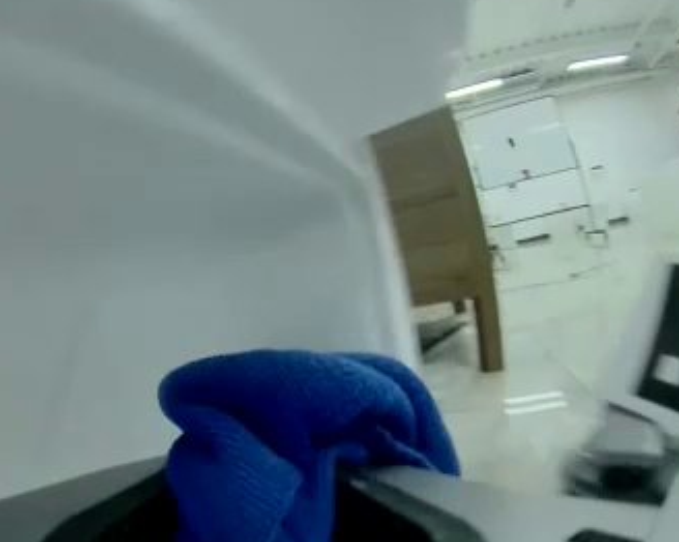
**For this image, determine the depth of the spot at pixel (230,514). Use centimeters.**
about 5.6 cm

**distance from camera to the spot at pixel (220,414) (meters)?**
about 0.071 m

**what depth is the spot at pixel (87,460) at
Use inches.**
about 4.6 in

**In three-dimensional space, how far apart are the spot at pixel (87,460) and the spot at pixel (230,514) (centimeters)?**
about 13.7 cm

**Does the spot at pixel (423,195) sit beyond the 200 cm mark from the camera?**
no

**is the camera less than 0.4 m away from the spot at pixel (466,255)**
no

